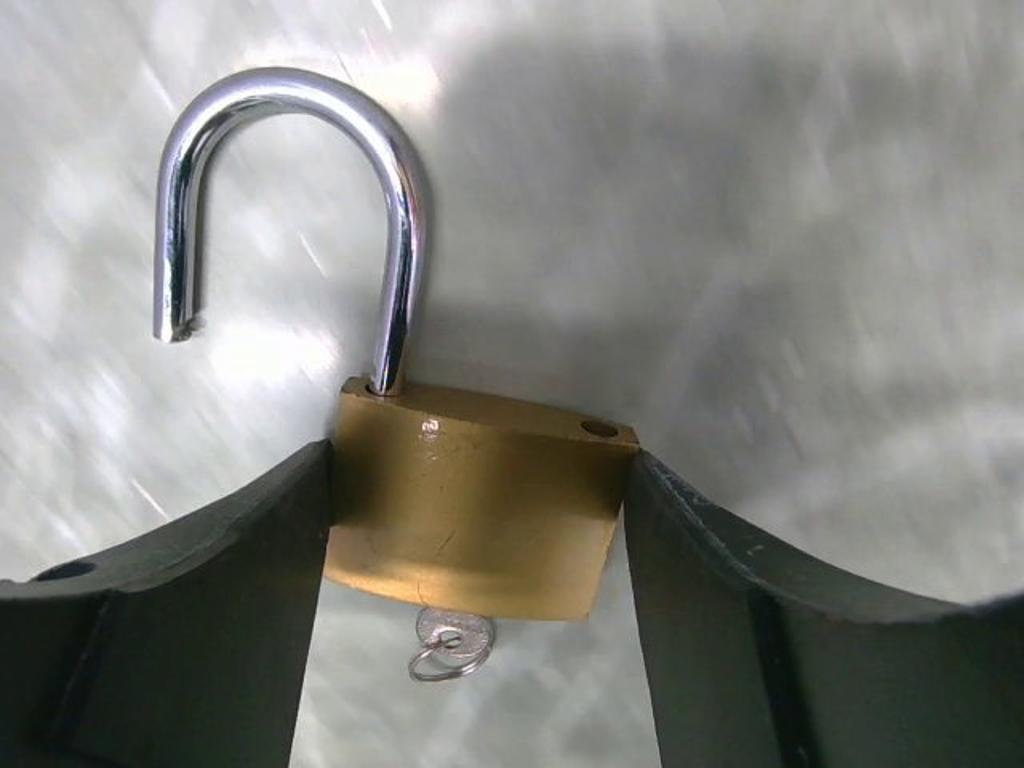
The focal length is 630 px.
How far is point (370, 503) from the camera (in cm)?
13.9
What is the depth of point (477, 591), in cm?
14.3
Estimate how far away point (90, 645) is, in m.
0.060
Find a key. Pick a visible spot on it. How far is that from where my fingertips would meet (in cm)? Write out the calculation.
Where the fingertips would meet: pixel (484, 462), depth ≈ 14.9 cm
Key: pixel (450, 636), depth ≈ 17.6 cm
Ahead = object depth − fingertip depth = 17.6 − 14.9 = 2.7 cm
Right of the fingertips ≈ -1.1 cm
Down from the fingertips ≈ 5.2 cm
Distance = √(ahead² + right² + down²) = √(2.7² + (-1.1)² + 5.2²) = 6.0 cm
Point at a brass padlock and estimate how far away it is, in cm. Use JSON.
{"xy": [472, 519], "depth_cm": 13.7}
